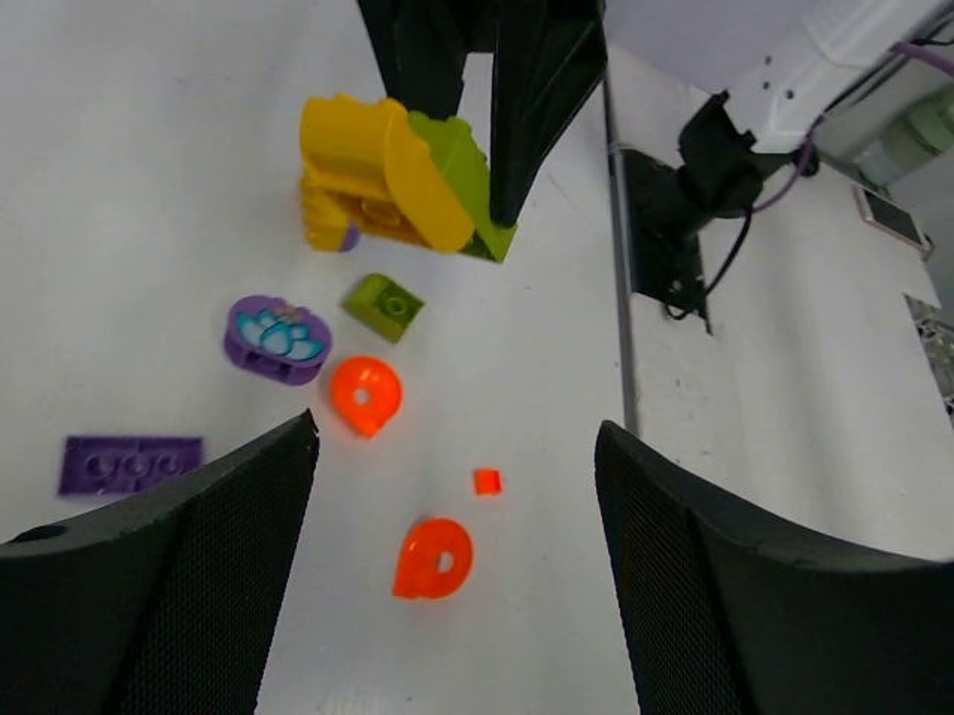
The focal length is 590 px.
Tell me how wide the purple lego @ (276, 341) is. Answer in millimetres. 59 mm.
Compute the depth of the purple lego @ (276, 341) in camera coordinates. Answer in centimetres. 34.8 cm.
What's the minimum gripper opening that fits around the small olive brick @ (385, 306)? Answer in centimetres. 4.5 cm.
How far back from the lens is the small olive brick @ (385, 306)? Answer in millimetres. 405 mm.
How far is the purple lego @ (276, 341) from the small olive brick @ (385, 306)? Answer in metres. 0.085 m.
